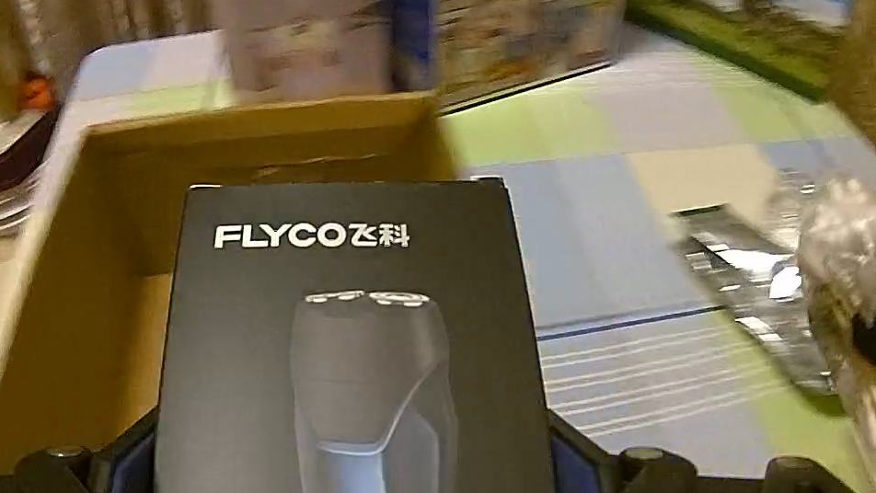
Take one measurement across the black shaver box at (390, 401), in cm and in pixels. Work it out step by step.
Actual size ≈ 7.3 cm
Edges: (160, 401), (544, 401)
Apparent size = 544 - 160 = 384 px
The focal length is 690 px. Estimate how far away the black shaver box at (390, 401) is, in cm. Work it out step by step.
Distance = focal length × actual size / apparent size = 690 × 7.3 / 384 = 13.1 cm
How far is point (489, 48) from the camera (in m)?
0.571
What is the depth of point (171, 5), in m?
1.505
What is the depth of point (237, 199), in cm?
15.2
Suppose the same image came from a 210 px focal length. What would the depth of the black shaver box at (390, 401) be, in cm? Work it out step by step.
Distance = focal length × actual size / apparent size = 210 × 7.3 / 384 = 4.0 cm
